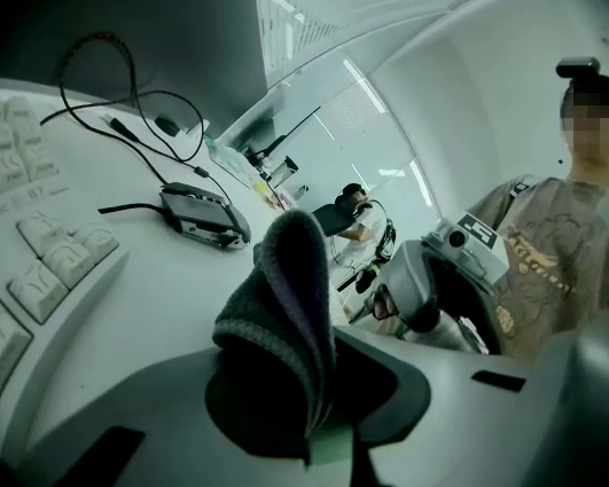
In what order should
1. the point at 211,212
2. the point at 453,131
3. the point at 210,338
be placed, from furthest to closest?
1. the point at 453,131
2. the point at 211,212
3. the point at 210,338

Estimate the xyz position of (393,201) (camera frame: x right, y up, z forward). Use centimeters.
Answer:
(122.9, 58.9, 218.0)

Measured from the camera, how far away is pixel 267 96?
54.8cm

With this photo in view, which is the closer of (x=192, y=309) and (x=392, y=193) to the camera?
(x=192, y=309)

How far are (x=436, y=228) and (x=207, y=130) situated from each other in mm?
581

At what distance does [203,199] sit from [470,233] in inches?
11.35

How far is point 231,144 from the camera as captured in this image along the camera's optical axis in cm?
73.9

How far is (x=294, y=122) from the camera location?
1.535 m

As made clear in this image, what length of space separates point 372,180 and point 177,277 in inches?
90.71

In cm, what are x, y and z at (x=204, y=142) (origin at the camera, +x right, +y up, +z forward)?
(-29.8, 29.9, 43.4)

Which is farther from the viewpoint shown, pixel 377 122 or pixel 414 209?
pixel 414 209

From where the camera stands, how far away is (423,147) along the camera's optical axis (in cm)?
172.3

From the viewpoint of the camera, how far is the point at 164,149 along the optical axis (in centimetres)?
21.1

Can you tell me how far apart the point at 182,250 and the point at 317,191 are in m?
2.001

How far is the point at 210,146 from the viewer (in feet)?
1.446

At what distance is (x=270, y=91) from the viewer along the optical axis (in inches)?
20.30

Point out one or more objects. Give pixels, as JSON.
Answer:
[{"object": "folded cloth", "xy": [280, 313]}]

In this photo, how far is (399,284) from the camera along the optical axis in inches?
4.37
